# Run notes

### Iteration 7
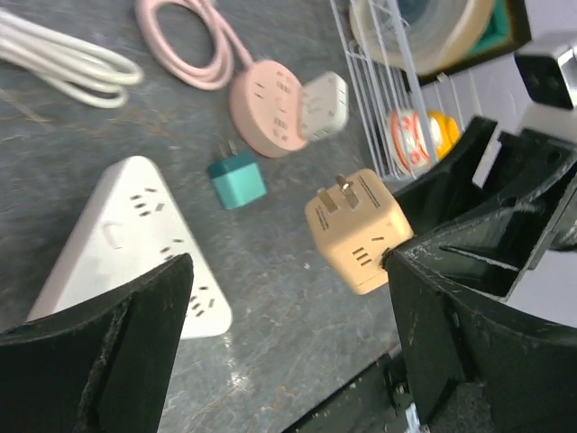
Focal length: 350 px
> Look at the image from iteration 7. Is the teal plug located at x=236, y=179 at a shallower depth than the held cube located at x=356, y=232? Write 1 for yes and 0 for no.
0
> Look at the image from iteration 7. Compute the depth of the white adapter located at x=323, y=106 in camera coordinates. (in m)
It's 0.369 meters away.

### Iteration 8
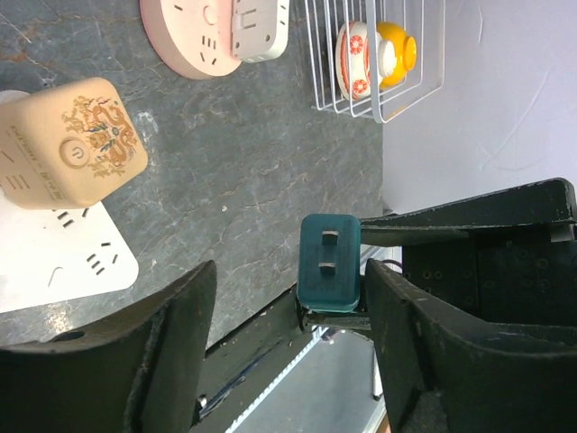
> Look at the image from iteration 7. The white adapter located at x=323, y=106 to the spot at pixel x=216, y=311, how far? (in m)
~0.230 meters
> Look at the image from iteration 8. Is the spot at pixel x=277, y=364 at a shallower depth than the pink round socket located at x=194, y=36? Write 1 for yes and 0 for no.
0
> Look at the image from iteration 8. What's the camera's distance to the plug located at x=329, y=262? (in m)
It's about 0.152 meters away.
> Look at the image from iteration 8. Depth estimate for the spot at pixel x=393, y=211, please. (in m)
I'd estimate 0.834 meters.
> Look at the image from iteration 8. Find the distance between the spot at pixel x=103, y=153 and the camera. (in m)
I'd estimate 0.187 meters.
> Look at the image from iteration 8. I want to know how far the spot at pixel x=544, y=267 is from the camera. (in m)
I'd say 0.172 meters.
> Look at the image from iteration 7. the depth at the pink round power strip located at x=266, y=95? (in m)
I'd say 0.365 meters.
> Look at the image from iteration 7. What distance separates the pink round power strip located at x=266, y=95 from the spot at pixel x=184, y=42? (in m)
Approximately 0.091 meters.
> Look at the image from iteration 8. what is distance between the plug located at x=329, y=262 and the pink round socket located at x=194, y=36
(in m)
About 0.246 meters apart.
